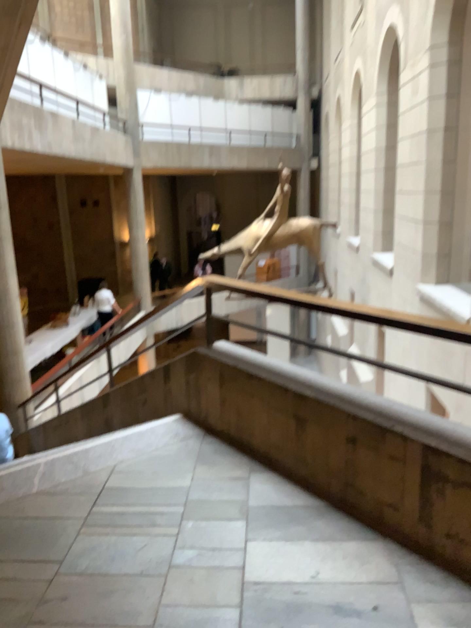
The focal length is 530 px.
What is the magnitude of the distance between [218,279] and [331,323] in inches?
37.7

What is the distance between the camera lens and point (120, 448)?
9.81ft

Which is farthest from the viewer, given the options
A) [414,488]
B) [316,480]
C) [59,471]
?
[59,471]

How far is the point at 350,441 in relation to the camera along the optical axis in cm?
241

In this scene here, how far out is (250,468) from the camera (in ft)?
9.05

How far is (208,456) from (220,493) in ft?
1.27

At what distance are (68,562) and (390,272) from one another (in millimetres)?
1775

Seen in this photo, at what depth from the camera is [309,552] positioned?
6.89 ft

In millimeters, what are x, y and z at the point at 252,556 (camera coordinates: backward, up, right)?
(-2096, -994, 72)

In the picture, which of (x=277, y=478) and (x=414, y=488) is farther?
(x=277, y=478)

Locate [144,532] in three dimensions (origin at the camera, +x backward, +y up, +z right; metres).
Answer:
(-2.26, -0.97, -0.39)

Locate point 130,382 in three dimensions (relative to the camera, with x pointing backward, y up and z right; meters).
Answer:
(-4.39, -0.63, -0.87)

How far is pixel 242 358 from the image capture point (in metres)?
3.03

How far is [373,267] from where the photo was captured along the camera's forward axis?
2342mm

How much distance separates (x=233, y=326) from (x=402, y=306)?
130 centimetres

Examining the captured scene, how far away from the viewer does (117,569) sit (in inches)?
81.2

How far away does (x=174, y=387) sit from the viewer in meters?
3.77

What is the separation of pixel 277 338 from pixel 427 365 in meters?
0.97

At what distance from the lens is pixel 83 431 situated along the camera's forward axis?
3213 millimetres

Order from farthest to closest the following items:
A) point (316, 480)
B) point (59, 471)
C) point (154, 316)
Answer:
point (154, 316), point (59, 471), point (316, 480)

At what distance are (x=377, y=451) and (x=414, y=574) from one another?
1.62ft

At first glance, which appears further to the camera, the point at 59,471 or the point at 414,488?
the point at 59,471
